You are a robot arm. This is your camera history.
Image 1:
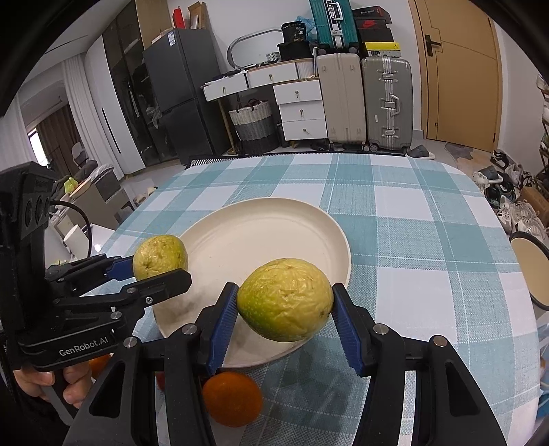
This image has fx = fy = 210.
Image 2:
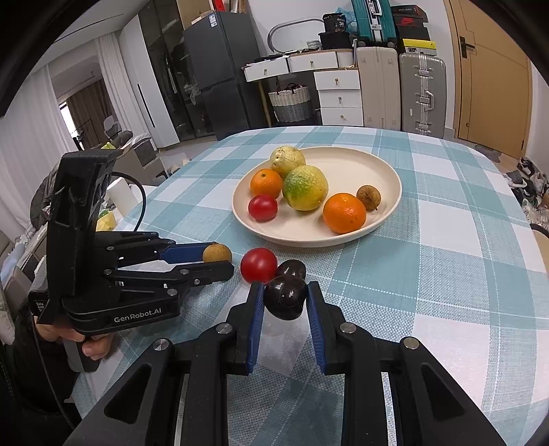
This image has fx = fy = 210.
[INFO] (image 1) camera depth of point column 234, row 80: 137 cm
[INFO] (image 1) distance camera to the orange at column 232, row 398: 10 cm
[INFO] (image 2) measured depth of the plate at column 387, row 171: 24 cm
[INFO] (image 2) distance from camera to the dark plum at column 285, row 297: 11 cm
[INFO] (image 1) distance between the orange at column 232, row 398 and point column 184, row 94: 219 cm
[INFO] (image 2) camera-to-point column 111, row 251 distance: 13 cm
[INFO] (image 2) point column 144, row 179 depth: 111 cm
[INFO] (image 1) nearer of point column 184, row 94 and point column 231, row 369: point column 231, row 369
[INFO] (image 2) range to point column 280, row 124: 183 cm
